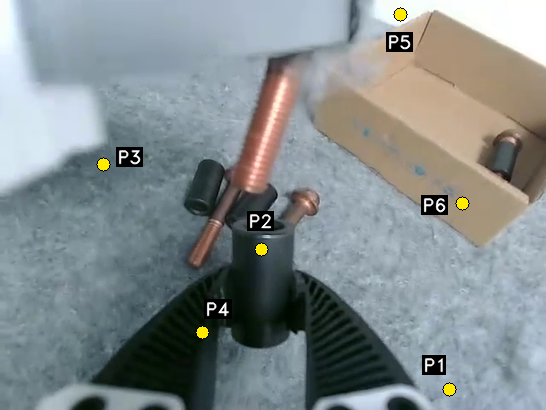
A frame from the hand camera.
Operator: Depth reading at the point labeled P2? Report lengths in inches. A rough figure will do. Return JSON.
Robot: {"value_in": 5}
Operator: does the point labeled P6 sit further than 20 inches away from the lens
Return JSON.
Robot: {"value": false}
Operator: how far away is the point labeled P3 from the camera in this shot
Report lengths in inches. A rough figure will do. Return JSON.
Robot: {"value_in": 10}
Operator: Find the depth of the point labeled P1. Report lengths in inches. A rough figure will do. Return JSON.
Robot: {"value_in": 8}
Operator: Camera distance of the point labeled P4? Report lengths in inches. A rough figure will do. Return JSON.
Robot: {"value_in": 4}
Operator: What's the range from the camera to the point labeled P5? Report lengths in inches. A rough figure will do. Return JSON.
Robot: {"value_in": 16}
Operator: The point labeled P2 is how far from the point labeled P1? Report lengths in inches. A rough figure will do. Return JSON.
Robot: {"value_in": 6}
